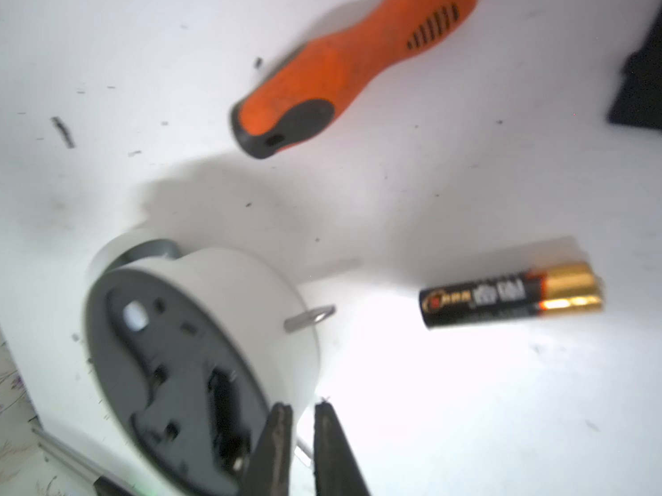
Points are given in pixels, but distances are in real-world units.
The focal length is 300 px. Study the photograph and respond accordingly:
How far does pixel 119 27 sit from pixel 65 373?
346 millimetres

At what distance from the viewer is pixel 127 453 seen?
292 mm

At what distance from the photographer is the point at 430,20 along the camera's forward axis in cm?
8.8

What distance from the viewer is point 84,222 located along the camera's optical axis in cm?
20.1

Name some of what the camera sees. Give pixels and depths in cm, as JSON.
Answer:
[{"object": "orange-and-black screwdriver", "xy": [347, 66], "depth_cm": 9.0}, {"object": "battery", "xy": [511, 297], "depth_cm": 10.1}]

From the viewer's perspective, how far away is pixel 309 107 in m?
0.093

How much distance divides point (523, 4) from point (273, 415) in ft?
0.414

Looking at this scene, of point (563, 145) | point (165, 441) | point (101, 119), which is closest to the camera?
point (563, 145)

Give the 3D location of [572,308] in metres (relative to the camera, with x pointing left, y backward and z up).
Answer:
(-0.069, -0.096, -0.016)

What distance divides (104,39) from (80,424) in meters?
0.402

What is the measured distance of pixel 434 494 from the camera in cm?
14.7

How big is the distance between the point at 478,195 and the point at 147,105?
0.159m

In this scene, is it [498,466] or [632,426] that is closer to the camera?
[632,426]

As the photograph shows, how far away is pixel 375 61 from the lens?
0.092 m

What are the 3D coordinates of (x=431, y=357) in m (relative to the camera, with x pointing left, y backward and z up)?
(-0.040, -0.128, -0.041)

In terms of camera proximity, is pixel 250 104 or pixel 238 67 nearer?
pixel 250 104

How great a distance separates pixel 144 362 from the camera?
12.4 cm

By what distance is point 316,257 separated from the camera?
0.441ft
